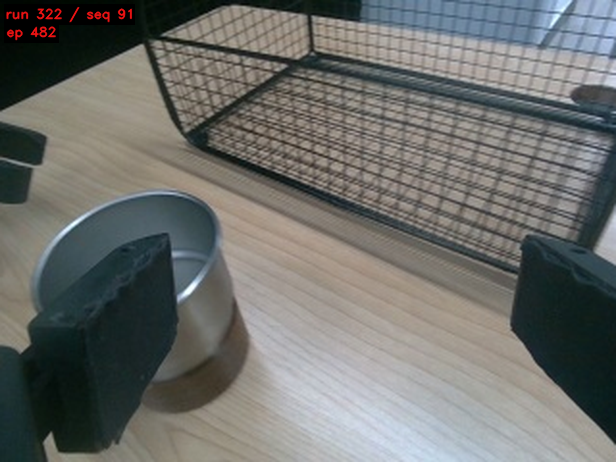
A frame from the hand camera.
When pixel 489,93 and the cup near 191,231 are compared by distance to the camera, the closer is the cup near 191,231.
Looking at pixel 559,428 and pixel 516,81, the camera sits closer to pixel 559,428.
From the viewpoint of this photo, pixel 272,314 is 24 centimetres away.
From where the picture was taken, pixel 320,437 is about 19 centimetres away.
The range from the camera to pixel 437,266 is 26 centimetres.
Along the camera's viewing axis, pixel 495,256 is 26 centimetres out.
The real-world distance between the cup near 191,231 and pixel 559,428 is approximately 19 centimetres.
